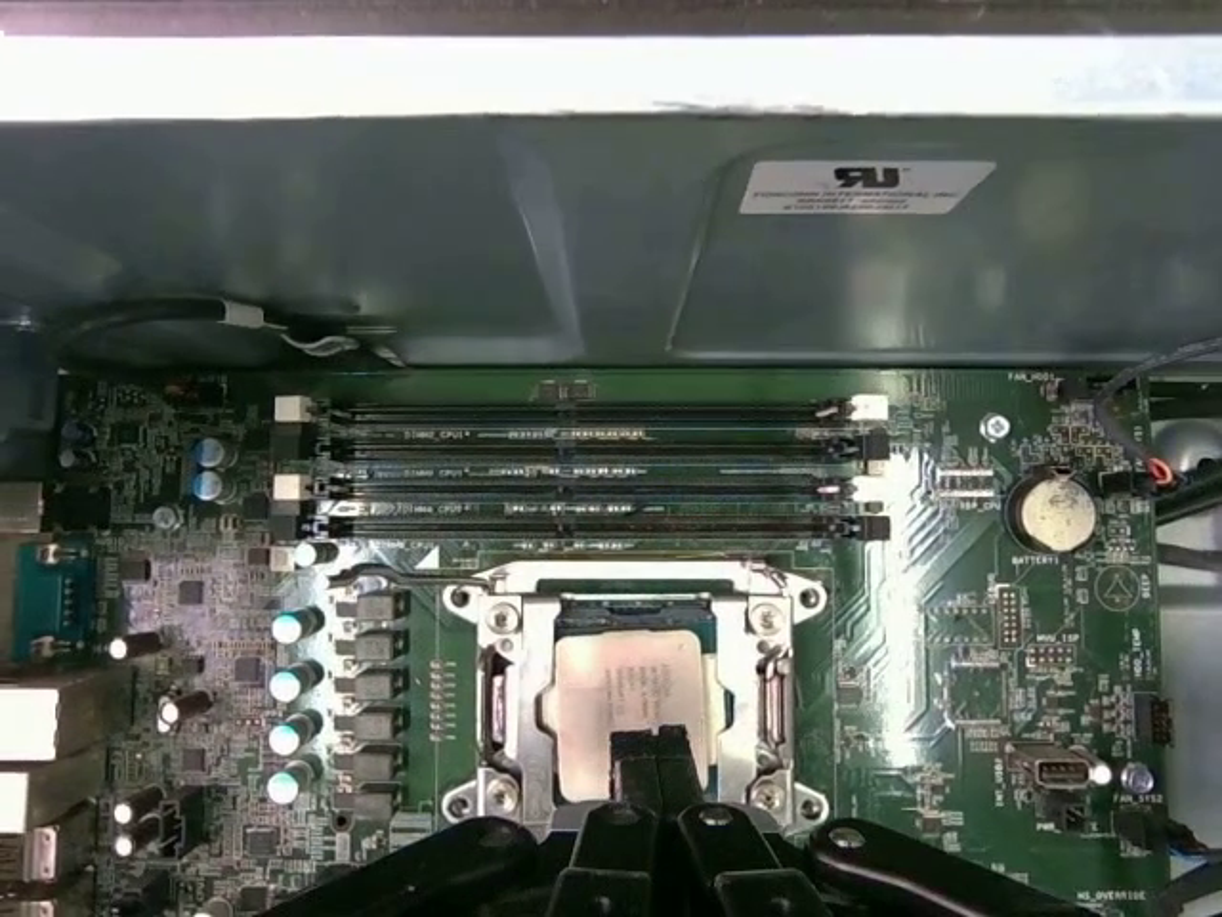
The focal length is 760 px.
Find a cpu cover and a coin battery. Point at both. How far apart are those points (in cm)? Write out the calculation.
Cpu cover: pixel (501, 673), depth ≈ 20.0 cm
Coin battery: pixel (1049, 509), depth ≈ 20.0 cm
Difference across the image ≈ 15.2 cm
Depth difference = 20.0 - 20.0 = 0.0 cm
Distance = sqrt(difference across the image^2 + depth difference^2) = sqrt(15.2^2 + 0.0^2) = 15.2 cm
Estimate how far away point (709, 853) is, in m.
0.10
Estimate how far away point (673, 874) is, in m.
0.11
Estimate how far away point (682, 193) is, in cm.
10.3
